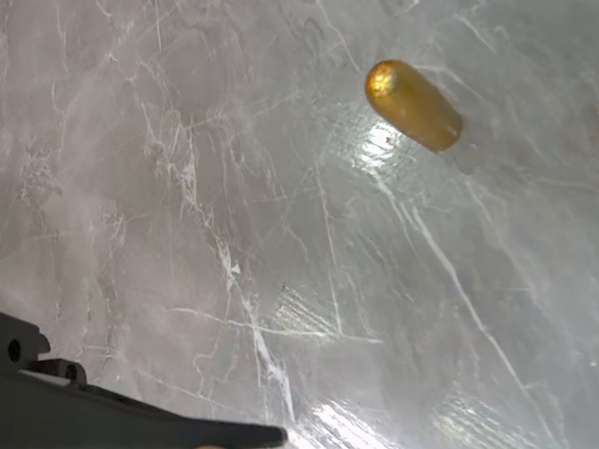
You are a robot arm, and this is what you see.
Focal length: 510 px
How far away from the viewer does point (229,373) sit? The depth is 0.294 m.
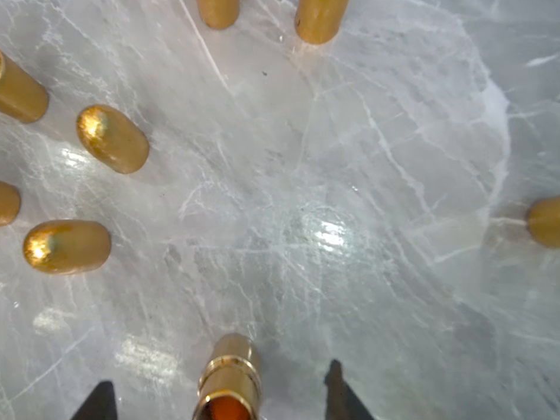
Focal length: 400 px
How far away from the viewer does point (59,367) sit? The depth is 0.152 m.
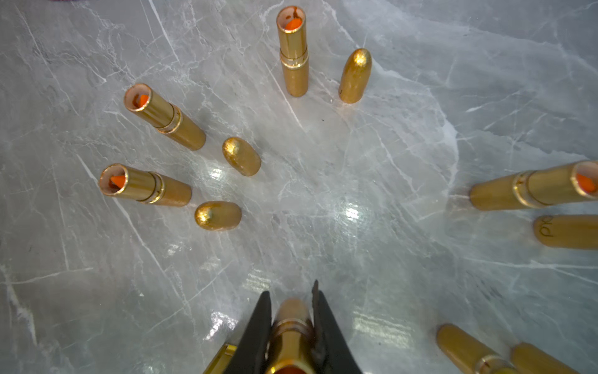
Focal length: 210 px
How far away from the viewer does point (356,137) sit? The depth is 0.161 m.
